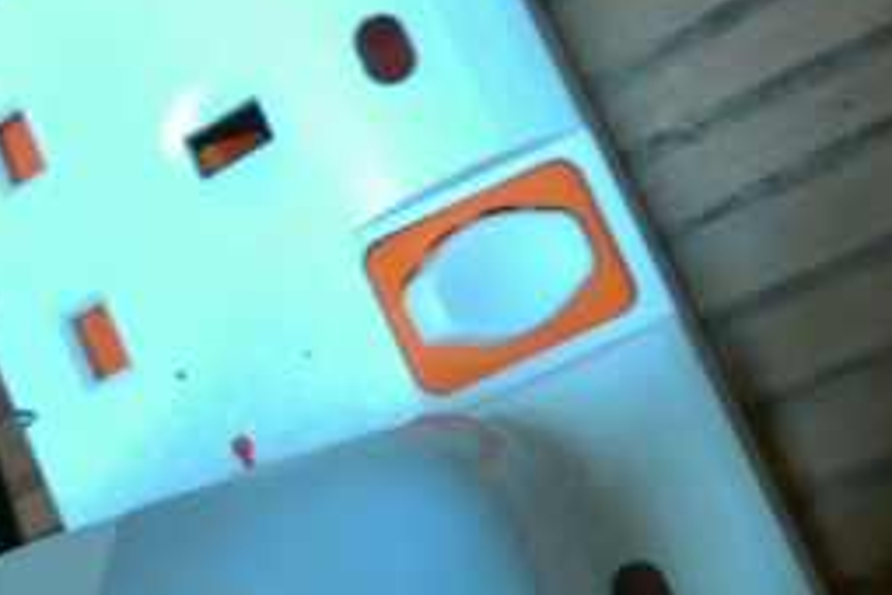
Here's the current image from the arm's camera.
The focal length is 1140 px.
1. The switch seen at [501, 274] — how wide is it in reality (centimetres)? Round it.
Maybe 1 cm.
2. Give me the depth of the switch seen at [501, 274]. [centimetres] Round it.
The switch seen at [501, 274] sits about 10 cm away.
